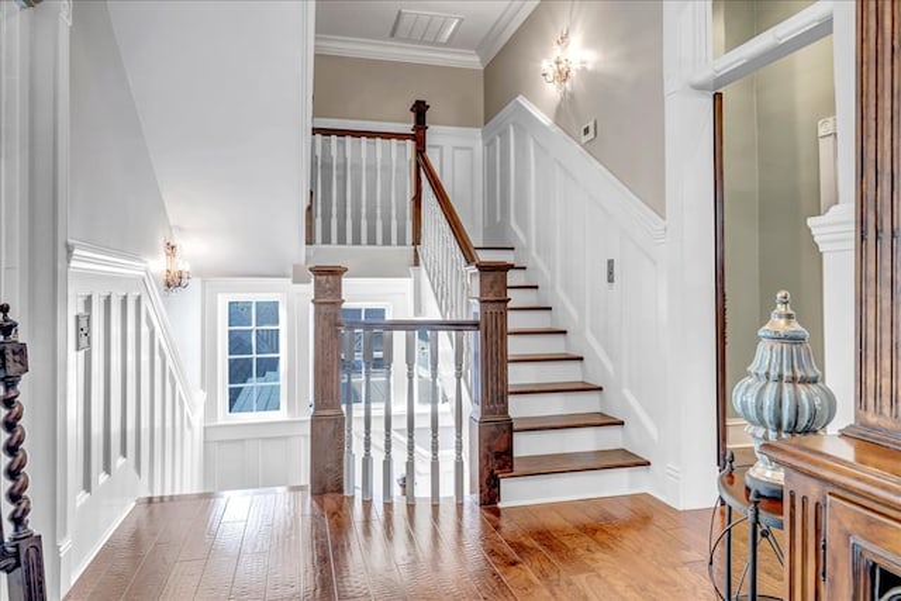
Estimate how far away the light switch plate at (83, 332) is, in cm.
212.1
